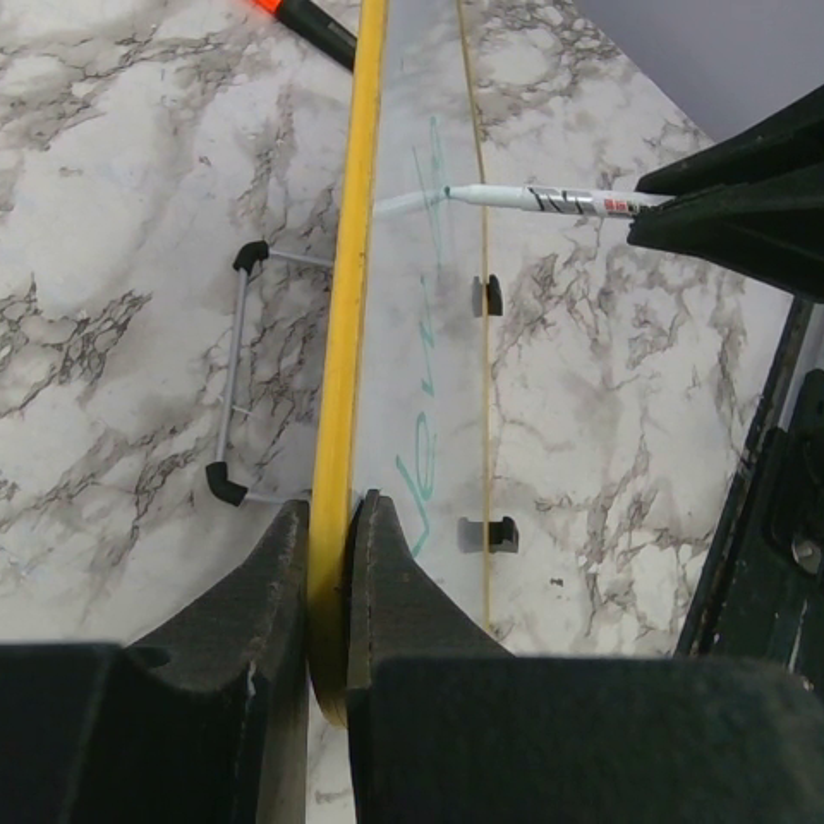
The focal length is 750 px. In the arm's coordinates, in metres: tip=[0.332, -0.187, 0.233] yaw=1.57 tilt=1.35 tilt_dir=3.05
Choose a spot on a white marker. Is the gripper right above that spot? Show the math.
White marker: pixel (534, 198)
Going straight down, the gripper lands at: (157, 664)
Offset right in the image ≈ 0.097 m
Offset up in the image ≈ 0.156 m
Image right, in the arm's axes = (cos(yaw), sin(yaw)) = (cos(1.57), sin(1.57)) = (0.001, 1.000)
Image up, in the arm's axes = (-sin(yaw), cos(yaw)) = (-1.000, 0.001)
Move = offset right × image right + offset up × image up = 0.097 × (0.001, 1.000) + 0.156 × (-1.000, 0.001) = (-0.156, 0.097) m
Target = tip + move = (0.332, -0.187) + (-0.156, 0.097) = (0.176, -0.090) m
Length of the move = √((-0.156)² + 0.097²) = 0.184 m
Lined up (within 0.02 m)? 0.184 ≥ 0.02, so no
